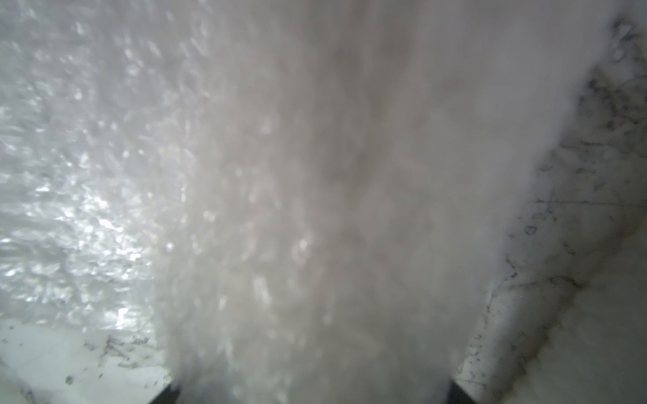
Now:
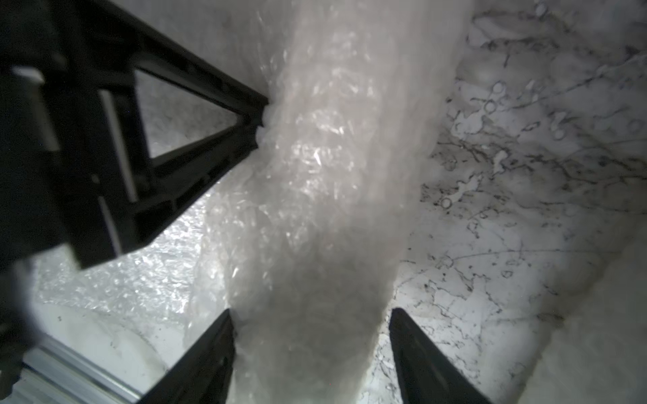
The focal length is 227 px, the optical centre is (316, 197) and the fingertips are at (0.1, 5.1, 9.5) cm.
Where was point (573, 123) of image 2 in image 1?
[634, 43]
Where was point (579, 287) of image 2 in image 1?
[595, 245]
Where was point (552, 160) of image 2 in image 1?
[604, 88]
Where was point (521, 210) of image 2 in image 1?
[561, 151]
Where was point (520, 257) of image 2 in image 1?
[547, 209]
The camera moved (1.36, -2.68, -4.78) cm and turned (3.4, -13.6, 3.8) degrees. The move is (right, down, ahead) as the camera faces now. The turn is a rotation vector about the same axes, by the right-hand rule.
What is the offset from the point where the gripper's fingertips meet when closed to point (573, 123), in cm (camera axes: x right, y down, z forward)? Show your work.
Same point in image 1: (634, 43)
Lens distortion: small
Corrected for the turn = (634, 43) rotated by (-3.4, 13.6, -3.8) degrees = (828, -42)
Shift in x = 828 − 573 = 255 px
Pixels from centre = 828 − 316 = 512 px
Depth = (focal length × move right − pixels from centre × move ahead) / shift = (227 × 1.36 − 512 × (-4.78)) / 255 = (308.72 − (-2447.36)) / 255 = 2756.08 / 255 = 10.8 cm
Right of the camera ≈ 12.3 cm
Down from the camera ≈ -3.3 cm
From the fingertips = (right, down, depth) − fingertips = (12.3, -3.3, 10.8) − (0.1, 5.1, 9.5) = (12.2, -8.4, 1.3) cm
Between the fingers? no
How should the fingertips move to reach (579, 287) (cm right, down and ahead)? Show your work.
Same point in image 1: (595, 245)
Lens distortion: small
Corrected for the turn = (595, 245) rotated by (-3.4, 13.6, -3.8) degrees = (804, 255)
Shift in x = 804 − 579 = 225 px
Pixels from centre = 804 − 316 = 488 px
Depth = (focal length × move right − pixels from centre × move ahead) / shift = (227 × 1.36 − 488 × (-4.78)) / 225 = (308.72 − (-2332.64)) / 225 = 2641.36 / 225 = 11.7 cm
Right of the camera ≈ 13.6 cm
Down from the camera ≈ 4.3 cm
From the fingertips = (right, down, depth) − fingertips = (13.6, 4.3, 11.7) − (0.1, 5.1, 9.5) = (13.5, -0.8, 2.2) cm
Between the fingers? no
